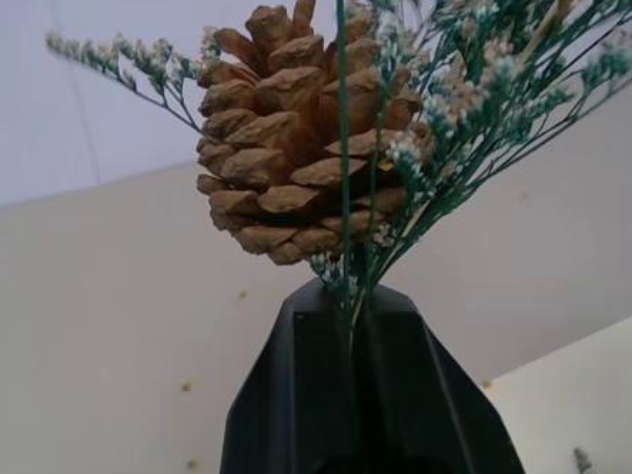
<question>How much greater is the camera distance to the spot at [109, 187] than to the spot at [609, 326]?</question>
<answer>My estimate is 15.5 cm.</answer>
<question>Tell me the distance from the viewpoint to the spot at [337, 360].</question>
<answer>Estimated at 7.2 cm.</answer>
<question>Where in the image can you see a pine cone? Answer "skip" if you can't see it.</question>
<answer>[297, 124]</answer>
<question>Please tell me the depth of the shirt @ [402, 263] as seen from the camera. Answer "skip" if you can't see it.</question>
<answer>skip</answer>
